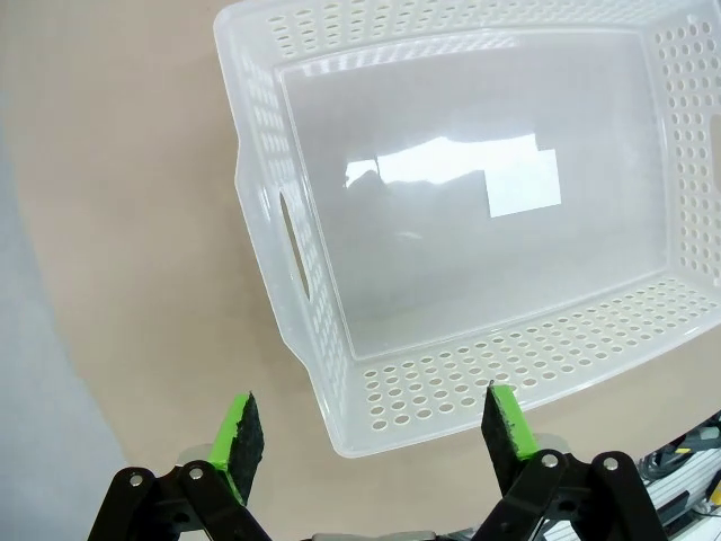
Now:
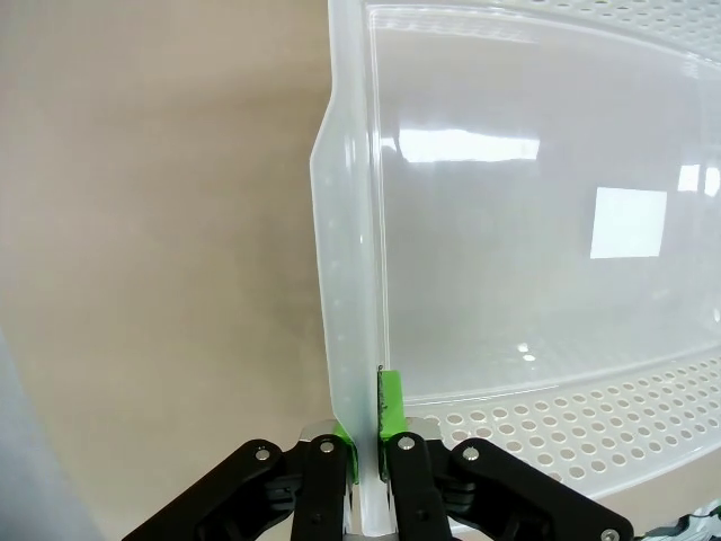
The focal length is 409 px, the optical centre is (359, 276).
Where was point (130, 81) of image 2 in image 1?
[171, 122]
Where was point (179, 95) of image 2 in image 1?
[217, 126]
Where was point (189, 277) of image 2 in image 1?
[251, 269]
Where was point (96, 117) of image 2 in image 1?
[146, 156]
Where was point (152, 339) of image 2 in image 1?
[225, 331]
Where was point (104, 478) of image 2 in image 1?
hidden
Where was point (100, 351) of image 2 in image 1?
[177, 355]
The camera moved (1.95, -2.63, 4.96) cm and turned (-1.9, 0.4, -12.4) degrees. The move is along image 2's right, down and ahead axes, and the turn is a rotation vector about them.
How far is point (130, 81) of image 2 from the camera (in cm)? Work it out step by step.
Same point in image 1: (171, 122)
Lens distortion: too large to triangulate
Estimated depth ≈ 15.5 cm
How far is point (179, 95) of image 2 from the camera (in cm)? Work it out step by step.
Same point in image 1: (217, 126)
Lens distortion: too large to triangulate
Estimated depth ≈ 15.9 cm
